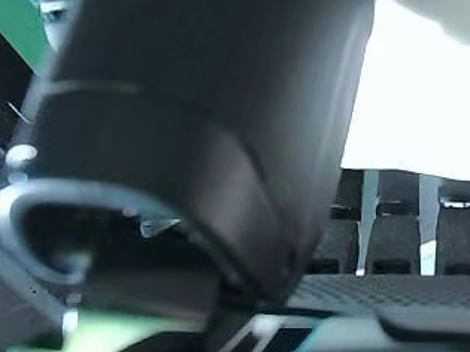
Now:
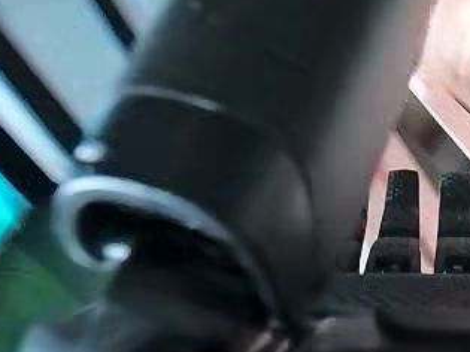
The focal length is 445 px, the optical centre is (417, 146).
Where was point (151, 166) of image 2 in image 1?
on the gripper
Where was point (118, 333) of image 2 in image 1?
on the gripper
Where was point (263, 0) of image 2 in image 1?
on the gripper
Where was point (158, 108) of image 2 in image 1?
on the gripper
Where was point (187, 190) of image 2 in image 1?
on the gripper
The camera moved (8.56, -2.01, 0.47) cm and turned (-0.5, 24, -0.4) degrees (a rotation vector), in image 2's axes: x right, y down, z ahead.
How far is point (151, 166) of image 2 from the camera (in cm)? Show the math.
Same point in image 1: it moves with the camera, so can't triangulate
Depth ≈ 5.1 cm
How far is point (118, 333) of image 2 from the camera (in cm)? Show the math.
Same point in image 1: it moves with the camera, so can't triangulate
Depth ≈ 5.0 cm
